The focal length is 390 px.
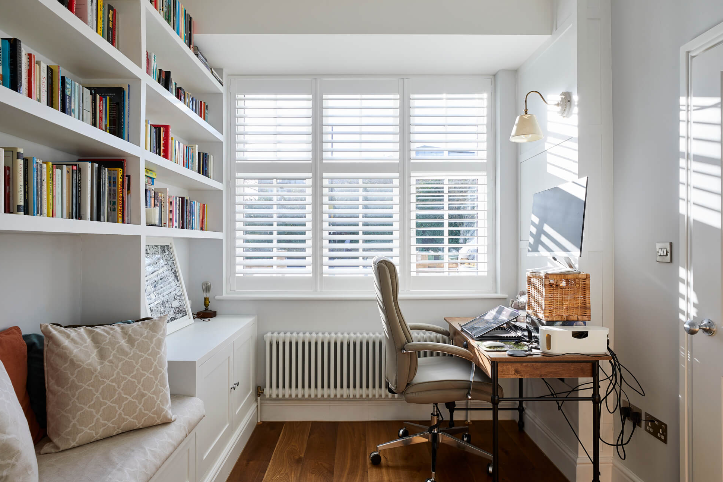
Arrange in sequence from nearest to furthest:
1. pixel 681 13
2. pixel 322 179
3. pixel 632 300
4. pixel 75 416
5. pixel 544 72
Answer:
pixel 75 416, pixel 681 13, pixel 632 300, pixel 544 72, pixel 322 179

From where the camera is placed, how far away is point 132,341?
1.53 m

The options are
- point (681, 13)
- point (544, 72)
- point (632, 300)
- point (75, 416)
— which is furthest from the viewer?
point (544, 72)

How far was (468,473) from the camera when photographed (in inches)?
88.3

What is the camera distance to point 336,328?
9.76 ft

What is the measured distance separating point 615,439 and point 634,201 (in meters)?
1.28

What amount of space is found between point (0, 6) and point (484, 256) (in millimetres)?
2928

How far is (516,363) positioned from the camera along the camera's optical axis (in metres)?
1.85

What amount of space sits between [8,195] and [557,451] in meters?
2.88

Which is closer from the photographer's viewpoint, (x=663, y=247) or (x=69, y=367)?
(x=69, y=367)

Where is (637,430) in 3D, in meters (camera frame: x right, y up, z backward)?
(1.40, -0.96, -1.97)

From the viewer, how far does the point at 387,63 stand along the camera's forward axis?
2902 mm

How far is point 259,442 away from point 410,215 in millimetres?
1917

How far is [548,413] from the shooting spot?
98.3 inches

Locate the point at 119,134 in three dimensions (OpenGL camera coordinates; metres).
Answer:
(-1.08, 0.48, -1.77)

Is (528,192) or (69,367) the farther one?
(528,192)

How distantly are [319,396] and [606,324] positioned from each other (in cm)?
190

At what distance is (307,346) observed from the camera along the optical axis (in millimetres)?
2829

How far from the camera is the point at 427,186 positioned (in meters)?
3.08

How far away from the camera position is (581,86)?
2.15m

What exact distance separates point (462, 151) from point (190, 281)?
2.33 m

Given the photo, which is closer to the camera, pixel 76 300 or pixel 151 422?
pixel 151 422

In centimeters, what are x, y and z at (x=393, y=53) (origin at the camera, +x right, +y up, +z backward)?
(22, 132, -276)
